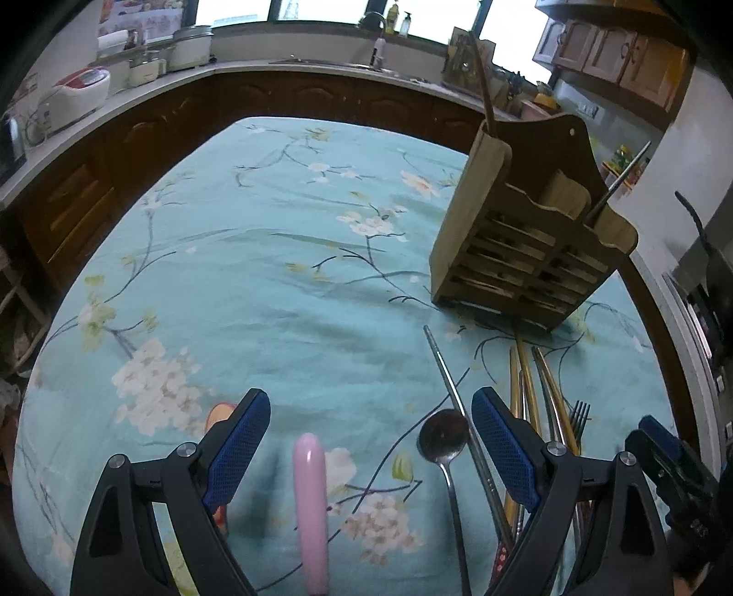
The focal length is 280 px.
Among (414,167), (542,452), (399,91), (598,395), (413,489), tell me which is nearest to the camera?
(542,452)

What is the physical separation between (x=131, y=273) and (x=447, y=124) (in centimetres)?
124.2

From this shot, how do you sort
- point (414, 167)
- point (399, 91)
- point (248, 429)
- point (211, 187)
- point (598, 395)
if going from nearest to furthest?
point (248, 429), point (598, 395), point (211, 187), point (414, 167), point (399, 91)

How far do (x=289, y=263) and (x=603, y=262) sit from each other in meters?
0.30

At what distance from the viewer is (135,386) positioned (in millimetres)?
160

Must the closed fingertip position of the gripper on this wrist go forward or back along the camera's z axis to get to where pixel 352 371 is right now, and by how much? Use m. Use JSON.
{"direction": "forward", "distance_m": 0.076}

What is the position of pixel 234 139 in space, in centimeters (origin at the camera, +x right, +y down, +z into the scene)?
(-24.2, -31.2, 41.1)

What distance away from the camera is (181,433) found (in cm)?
15.2

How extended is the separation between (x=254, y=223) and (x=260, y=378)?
0.18m

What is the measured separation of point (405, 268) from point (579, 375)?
22.2 cm

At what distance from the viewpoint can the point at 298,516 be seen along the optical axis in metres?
0.14

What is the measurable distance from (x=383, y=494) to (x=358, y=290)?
0.553 ft

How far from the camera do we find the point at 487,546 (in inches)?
5.67

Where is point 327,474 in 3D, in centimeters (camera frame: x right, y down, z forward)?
(-2.6, 10.1, 16.0)

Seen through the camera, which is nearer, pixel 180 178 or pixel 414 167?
pixel 180 178

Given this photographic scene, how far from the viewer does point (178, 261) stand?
0.776ft

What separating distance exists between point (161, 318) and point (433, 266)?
26.2 centimetres

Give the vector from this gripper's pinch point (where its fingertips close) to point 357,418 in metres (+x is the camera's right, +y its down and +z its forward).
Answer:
(-0.008, 0.036, 0.055)

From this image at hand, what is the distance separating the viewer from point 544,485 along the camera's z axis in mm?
58

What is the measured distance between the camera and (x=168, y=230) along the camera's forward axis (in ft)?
0.84

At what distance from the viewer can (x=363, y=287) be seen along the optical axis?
26.1cm

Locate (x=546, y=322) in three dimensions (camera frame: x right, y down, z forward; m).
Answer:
(0.200, 0.011, 0.282)

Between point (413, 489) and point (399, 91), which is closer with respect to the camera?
point (413, 489)

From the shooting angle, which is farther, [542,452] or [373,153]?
[373,153]

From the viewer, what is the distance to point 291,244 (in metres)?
0.28

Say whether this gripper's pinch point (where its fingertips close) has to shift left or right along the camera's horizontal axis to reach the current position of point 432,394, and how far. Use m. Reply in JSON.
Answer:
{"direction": "right", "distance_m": 0.048}

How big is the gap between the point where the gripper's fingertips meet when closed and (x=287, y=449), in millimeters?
80
